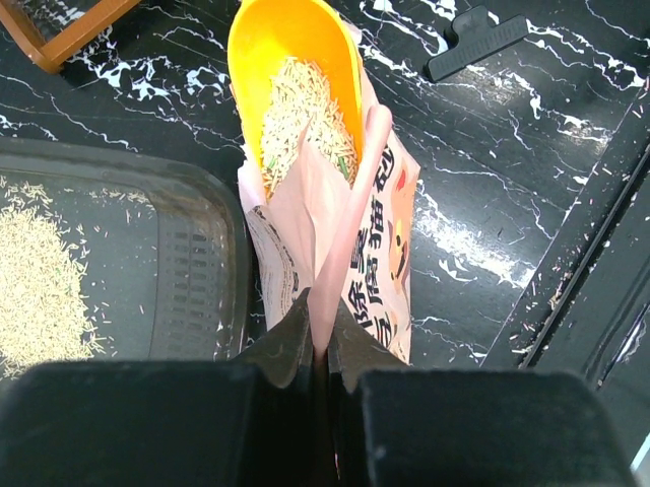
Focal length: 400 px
**Question:** Pixel x=136, y=54 — depth?
**Answer:** roughly 40.0 cm

**Question:** Depth of pixel x=230, y=100 from the viewer?
**Answer:** roughly 39.4 cm

**Question:** Which of pixel x=109, y=122 and pixel x=325, y=291 is at the front, depth-wise?
**Answer:** pixel x=325, y=291

**Question:** What is the depth value of pixel x=426, y=223?
**Answer:** roughly 38.3 cm

**Question:** Where along the depth axis is pixel x=501, y=456, counting from the camera?
**Answer:** roughly 3.0 cm

**Question:** How far is it from pixel x=501, y=456 over to pixel x=109, y=122?
**Answer:** roughly 46.4 cm

**Question:** From this vantage point, how far off is pixel x=213, y=237?
**Answer:** roughly 30.9 cm

